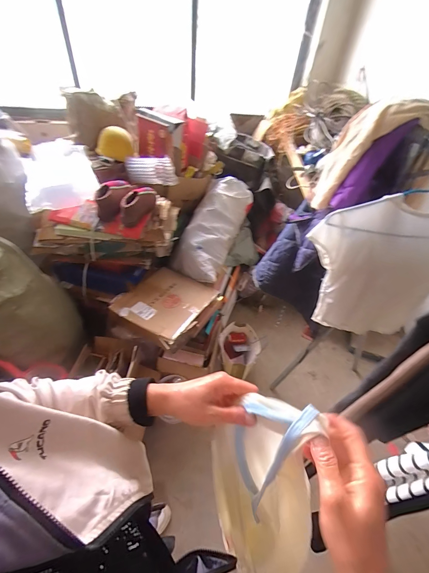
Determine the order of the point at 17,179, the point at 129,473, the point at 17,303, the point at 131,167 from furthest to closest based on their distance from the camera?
the point at 131,167 > the point at 17,179 > the point at 17,303 > the point at 129,473

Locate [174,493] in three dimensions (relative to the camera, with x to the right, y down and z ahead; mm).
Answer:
(-189, 976, 1272)

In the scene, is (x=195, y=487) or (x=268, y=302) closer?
(x=195, y=487)

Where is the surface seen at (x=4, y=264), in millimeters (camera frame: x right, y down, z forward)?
(-803, -85, 1031)

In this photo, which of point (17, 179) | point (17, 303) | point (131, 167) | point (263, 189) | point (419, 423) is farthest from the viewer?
point (263, 189)

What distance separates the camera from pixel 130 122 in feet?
5.428

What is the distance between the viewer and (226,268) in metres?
1.821

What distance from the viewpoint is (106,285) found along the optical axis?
1.479 metres

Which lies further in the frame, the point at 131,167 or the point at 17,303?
the point at 131,167

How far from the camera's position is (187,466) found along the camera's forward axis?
53.21 inches

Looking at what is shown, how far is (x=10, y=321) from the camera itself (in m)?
1.073

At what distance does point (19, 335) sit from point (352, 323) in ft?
4.371

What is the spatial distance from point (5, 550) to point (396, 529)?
1.872 metres

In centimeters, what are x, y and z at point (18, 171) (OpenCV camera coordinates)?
(-93.0, -54.5, 127.6)

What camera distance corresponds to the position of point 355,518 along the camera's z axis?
9.54 inches

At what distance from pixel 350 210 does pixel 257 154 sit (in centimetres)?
137.4

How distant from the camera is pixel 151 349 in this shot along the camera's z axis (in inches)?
52.67

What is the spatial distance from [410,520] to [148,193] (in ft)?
6.746

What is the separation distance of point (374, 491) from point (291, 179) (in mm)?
1873

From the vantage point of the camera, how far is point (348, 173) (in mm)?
785

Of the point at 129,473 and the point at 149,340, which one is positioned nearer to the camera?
the point at 129,473

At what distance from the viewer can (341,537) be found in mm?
244

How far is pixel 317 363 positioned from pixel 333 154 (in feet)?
3.911
